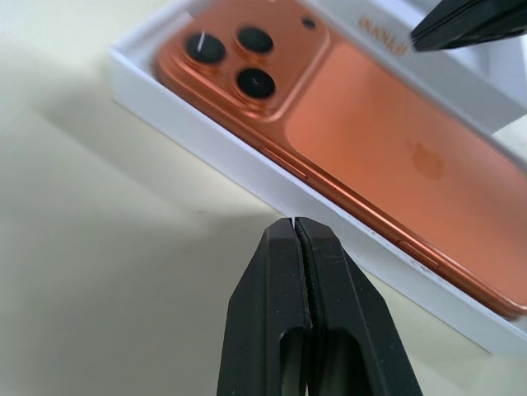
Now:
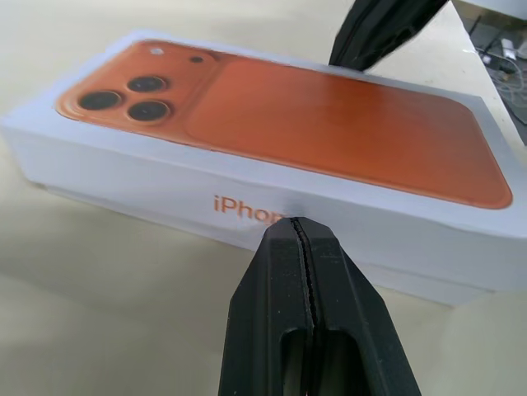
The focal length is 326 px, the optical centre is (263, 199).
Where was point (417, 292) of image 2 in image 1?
[465, 317]
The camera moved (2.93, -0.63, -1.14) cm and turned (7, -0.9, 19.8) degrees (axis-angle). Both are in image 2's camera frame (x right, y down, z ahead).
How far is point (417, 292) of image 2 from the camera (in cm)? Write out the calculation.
Match in image 1: (465, 317)
Lens distortion: small
Without the rotation = (465, 317) rotated by (-7, 0.9, -19.8) degrees = (517, 283)
Disparity in x = 517 − 417 = 100 px
Pixels from centre = 517 − 263 = 254 px
Depth = (focal length × move right − pixels from centre × move ahead) / disparity = (326 × 2.93 − 254 × (-1.14)) / 100 = (955.18 − (-289.56)) / 100 = 1244.74 / 100 = 12.4 cm
